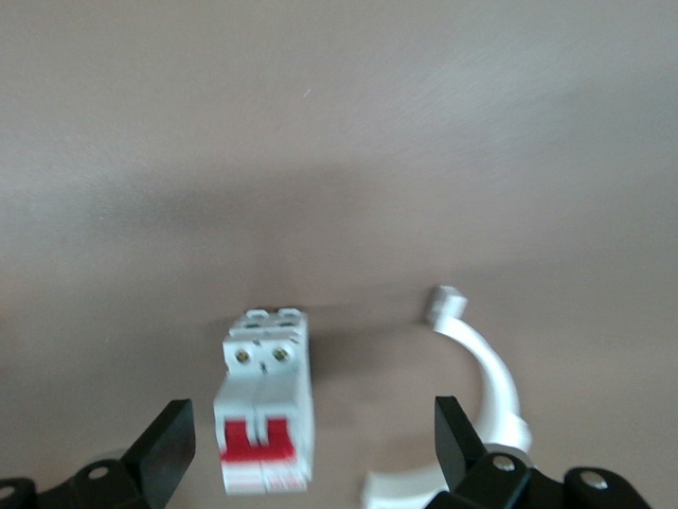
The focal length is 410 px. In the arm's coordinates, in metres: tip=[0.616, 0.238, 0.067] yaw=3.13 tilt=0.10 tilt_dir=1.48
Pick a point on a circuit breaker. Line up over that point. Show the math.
Circuit breaker: at (263, 402)
Going straight down, the gripper lands at: (322, 334)
Error right in the image ≈ -0.022 m
Error up in the image ≈ -0.003 m
Image right, in the arm's axes = (cos(yaw), sin(yaw)) = (cos(3.13), sin(3.13)) = (-1.000, 0.012)
Image up, in the arm's axes = (-sin(yaw), cos(yaw)) = (-0.012, -1.000)
Move = error right · image right + error up · image up = -0.022 · (-1.000, 0.012) + (-0.003) · (-0.012, -1.000) = (0.022, 0.003) m
New position = tip + move = (0.616, 0.238) + (0.022, 0.003) = (0.638, 0.241) m
Distance to move = √(0.022² + 0.003²) = 0.022 m
Lined up to begin with (within 0.02 m)? 0.022 ≥ 0.02, so no
